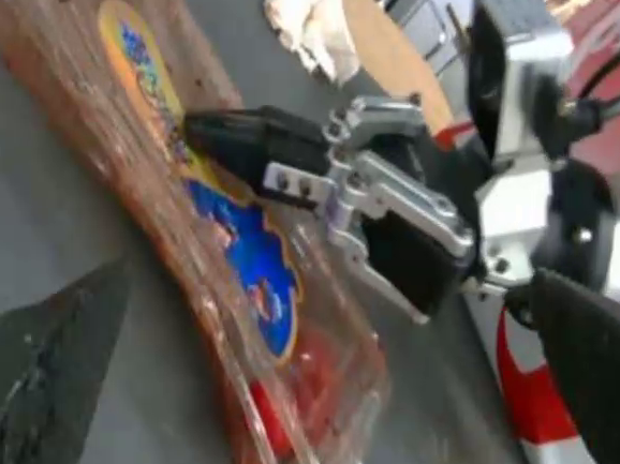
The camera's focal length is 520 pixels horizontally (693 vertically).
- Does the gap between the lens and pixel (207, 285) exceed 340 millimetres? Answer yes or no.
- No
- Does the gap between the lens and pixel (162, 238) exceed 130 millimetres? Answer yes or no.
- Yes
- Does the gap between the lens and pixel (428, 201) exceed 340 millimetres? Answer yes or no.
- No
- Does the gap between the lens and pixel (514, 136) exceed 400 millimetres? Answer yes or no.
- No
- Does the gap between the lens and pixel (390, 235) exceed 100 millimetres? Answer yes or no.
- Yes
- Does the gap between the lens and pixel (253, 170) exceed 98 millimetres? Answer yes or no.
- Yes
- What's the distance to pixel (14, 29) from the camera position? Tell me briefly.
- Maybe 181 millimetres.
